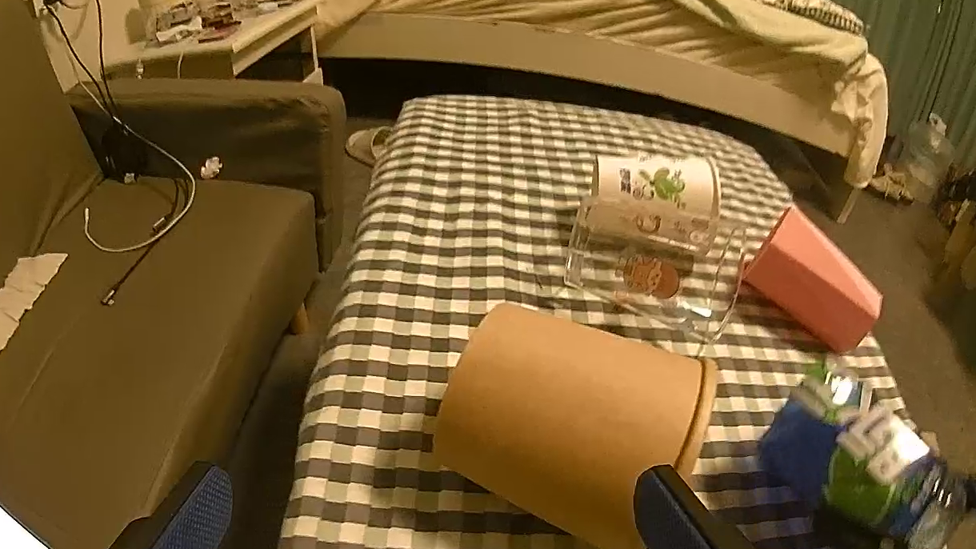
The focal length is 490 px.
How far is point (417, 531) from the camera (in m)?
0.20
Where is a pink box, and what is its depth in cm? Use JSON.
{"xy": [798, 269], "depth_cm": 25.0}
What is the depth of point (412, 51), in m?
1.26
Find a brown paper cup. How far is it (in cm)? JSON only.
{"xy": [554, 410], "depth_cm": 15.8}
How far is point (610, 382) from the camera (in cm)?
15.6
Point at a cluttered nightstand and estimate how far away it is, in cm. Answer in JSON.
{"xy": [274, 45], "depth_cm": 96.9}
